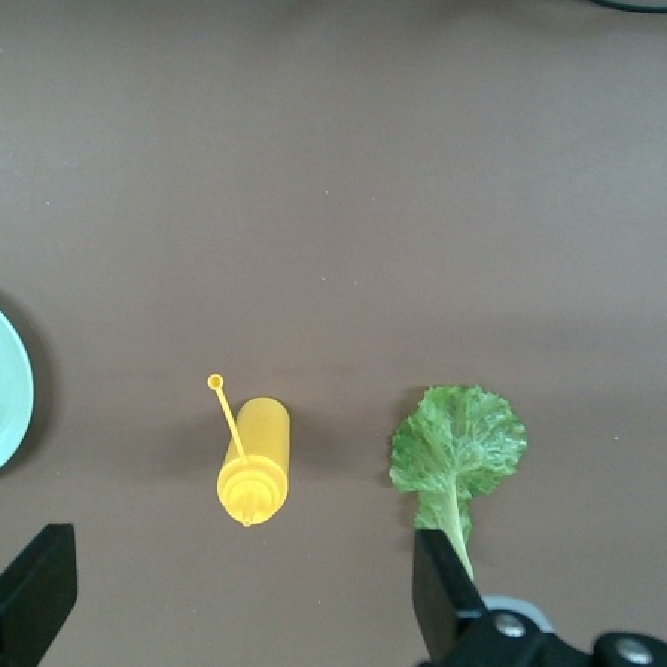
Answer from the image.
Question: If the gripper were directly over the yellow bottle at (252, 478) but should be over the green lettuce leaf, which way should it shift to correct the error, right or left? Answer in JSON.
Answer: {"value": "right"}

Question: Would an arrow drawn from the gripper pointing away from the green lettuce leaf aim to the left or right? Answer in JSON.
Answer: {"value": "left"}

